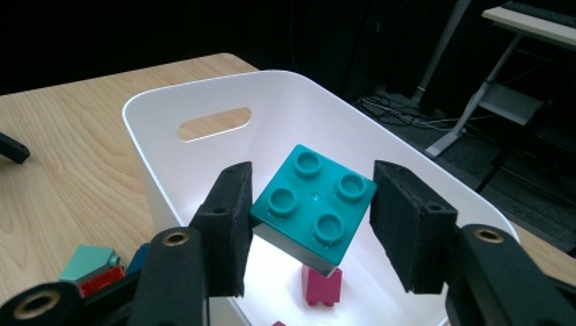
Say the depth of the surface at x=420, y=42. Answer in m. 2.03 m.
Which object has the greater depth, the surface at x=531, y=107 or the surface at x=295, y=203? The surface at x=531, y=107.
What distance is the surface at x=159, y=106 from the camera at? Answer in m. 0.25 m.
So how far away from us is the surface at x=91, y=235 in this picture? Answer in m. 0.30 m.
camera to the surface at x=469, y=120 distance pls
Answer in m. 2.02 m.
Quick one: depth of the surface at x=216, y=44? Answer in m. 1.23 m.
Measure the surface at x=469, y=120 to the surface at x=216, y=44, straight line. Answer in m. 1.75 m.
